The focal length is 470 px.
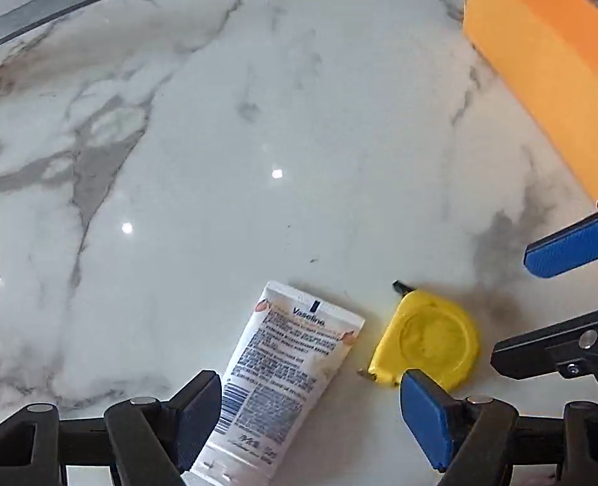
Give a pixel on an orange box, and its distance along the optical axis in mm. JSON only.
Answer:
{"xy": [558, 60], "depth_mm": 260}

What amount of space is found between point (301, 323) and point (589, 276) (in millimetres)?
175

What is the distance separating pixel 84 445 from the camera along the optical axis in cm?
8.3

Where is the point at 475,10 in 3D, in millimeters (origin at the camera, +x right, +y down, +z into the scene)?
(141, -192, 331)

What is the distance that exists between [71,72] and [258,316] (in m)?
0.304

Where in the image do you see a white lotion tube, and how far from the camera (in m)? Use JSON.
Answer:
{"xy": [277, 384], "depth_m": 0.205}

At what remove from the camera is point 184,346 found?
23.7 centimetres

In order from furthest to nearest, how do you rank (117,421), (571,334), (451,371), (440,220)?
1. (440,220)
2. (451,371)
3. (571,334)
4. (117,421)

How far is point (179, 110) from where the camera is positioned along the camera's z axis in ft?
1.081

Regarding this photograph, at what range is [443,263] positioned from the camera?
25.3cm

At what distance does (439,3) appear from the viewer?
0.394m

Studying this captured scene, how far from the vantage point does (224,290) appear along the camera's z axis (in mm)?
253

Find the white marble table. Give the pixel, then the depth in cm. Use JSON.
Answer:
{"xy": [250, 129], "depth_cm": 31.4}

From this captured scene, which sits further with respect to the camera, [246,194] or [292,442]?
[246,194]

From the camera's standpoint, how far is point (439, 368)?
20.4 cm

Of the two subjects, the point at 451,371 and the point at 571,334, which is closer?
the point at 571,334

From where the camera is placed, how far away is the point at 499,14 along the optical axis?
11.88 inches

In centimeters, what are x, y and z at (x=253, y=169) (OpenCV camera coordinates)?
(-2.9, -4.7, 29.5)

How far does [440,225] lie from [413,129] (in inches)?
3.06

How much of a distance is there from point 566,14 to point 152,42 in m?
0.335
